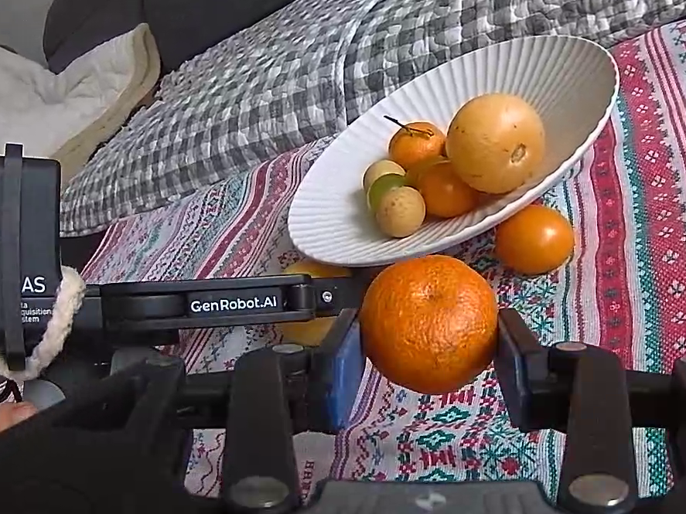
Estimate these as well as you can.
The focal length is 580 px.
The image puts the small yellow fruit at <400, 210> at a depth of 0.291 metres.
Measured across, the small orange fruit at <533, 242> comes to 0.036 metres.
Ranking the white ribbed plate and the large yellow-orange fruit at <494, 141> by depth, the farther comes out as the white ribbed plate.
